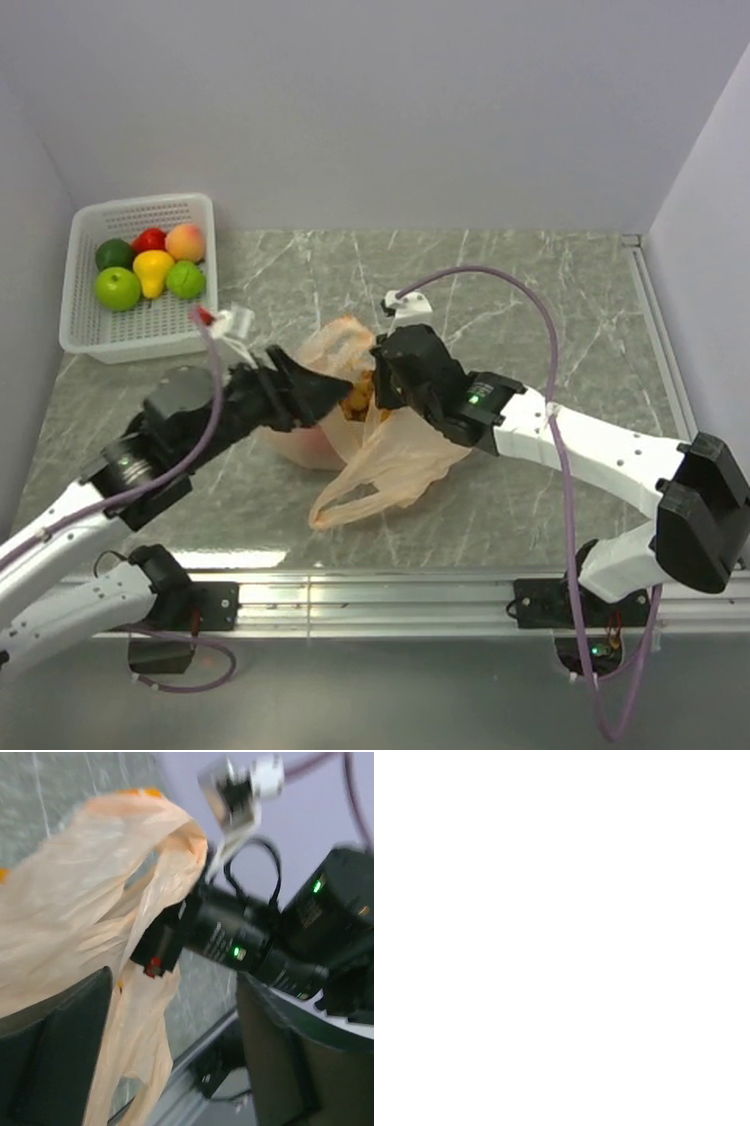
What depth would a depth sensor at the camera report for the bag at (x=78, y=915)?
About 180 millimetres

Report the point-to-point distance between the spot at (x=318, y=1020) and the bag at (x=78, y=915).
About 142 millimetres

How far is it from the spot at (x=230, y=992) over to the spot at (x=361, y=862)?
About 557 millimetres

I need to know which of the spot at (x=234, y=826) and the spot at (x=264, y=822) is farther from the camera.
The spot at (x=264, y=822)

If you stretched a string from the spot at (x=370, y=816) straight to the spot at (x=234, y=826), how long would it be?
About 578 millimetres

